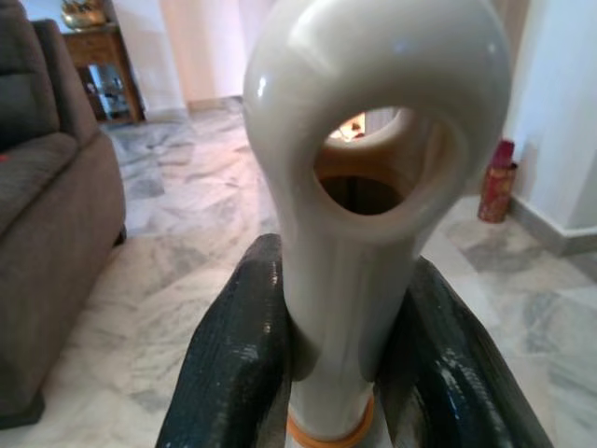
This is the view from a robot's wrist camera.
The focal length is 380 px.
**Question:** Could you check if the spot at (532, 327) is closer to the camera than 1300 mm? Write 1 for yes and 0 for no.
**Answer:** 1

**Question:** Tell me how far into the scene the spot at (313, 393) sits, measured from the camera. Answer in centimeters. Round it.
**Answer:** 8 cm

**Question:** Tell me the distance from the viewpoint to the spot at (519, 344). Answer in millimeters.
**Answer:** 985 mm

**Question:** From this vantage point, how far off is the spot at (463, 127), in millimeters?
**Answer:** 67 mm

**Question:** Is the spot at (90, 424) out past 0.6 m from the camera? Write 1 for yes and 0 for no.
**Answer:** 1

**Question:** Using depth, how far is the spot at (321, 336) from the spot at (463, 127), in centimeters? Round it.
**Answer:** 4 cm

